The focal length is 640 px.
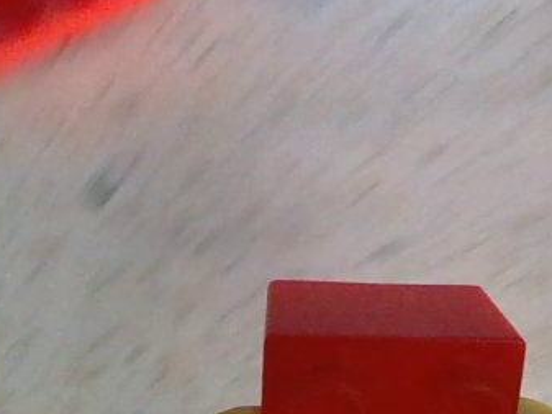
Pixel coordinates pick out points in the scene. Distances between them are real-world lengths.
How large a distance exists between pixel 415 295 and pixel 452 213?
3.23 inches

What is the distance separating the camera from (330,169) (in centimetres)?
16.1

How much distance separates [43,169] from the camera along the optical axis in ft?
0.502

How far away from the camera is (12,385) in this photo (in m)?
0.157

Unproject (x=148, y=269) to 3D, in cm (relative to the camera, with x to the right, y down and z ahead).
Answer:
(-3.0, 1.5, 15.8)

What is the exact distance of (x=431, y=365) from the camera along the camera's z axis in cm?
7.5

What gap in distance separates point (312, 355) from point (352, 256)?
90mm

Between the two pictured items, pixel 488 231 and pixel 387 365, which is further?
pixel 488 231

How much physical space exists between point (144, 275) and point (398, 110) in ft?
0.246

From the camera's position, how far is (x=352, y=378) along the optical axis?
75 millimetres

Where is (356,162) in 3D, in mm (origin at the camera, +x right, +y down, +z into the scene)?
(21, -11, 162)

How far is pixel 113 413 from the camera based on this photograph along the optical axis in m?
0.160

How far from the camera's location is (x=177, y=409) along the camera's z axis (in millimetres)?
162

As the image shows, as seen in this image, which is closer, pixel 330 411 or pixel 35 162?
pixel 330 411

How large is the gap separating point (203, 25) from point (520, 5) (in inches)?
3.27

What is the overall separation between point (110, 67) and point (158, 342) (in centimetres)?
6.6

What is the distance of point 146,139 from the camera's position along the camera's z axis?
6.11 inches

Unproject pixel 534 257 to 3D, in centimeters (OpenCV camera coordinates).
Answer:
(7.2, 1.4, 17.1)

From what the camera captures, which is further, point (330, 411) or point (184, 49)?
point (184, 49)

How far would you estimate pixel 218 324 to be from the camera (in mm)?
161
